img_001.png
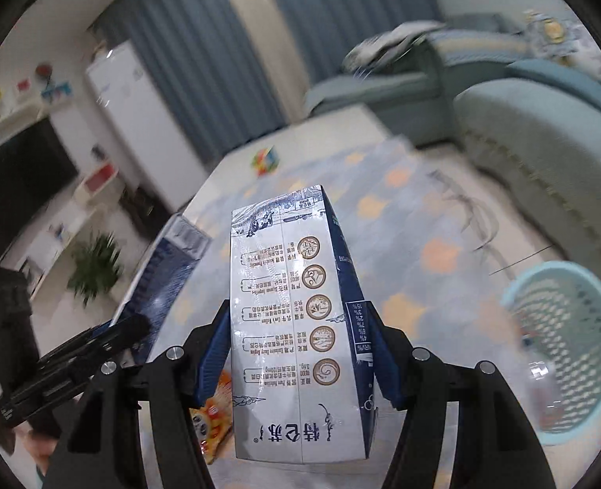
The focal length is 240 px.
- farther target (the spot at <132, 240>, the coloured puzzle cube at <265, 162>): spot at <132, 240>
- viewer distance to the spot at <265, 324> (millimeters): 98
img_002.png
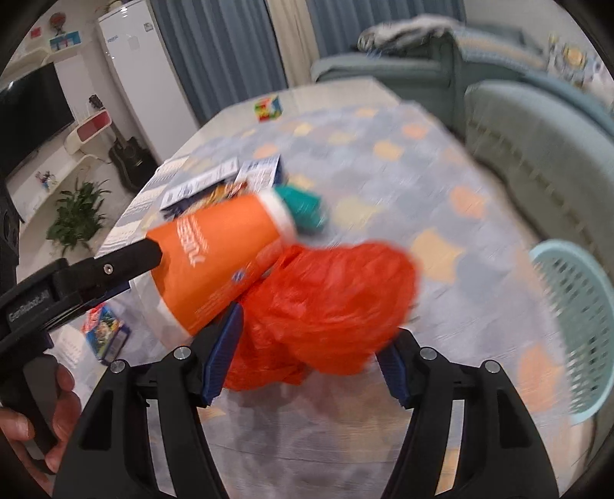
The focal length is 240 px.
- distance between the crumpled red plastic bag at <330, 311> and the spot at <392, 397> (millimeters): 87
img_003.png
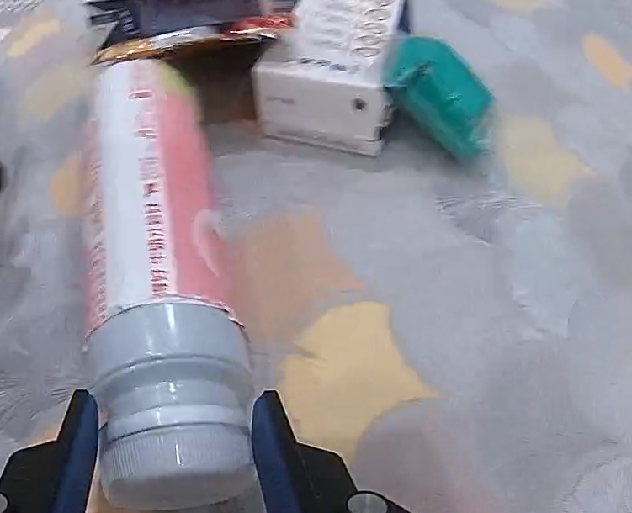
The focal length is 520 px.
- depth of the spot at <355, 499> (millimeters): 78
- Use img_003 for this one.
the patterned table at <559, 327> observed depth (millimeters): 176
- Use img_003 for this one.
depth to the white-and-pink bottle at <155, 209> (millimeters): 142
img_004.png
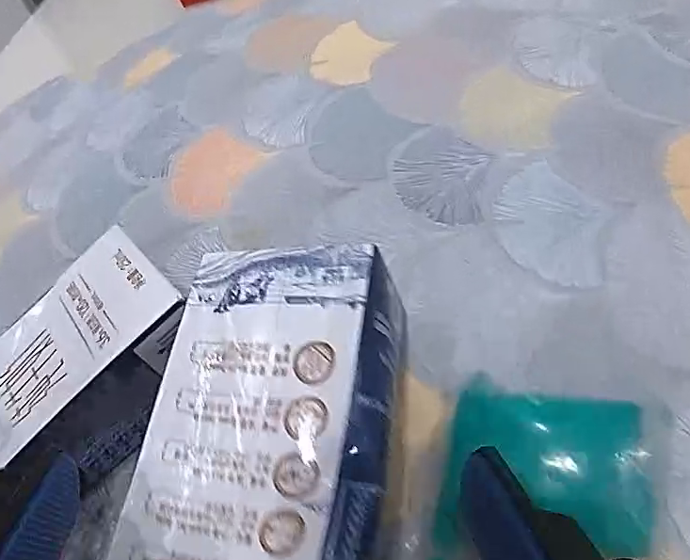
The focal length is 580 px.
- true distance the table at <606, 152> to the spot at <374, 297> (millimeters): 117
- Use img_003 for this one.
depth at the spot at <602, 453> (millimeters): 146
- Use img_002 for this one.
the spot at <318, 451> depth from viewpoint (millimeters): 108
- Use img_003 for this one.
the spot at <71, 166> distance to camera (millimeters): 227
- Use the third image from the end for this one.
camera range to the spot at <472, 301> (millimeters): 147
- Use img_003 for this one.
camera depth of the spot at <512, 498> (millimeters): 139
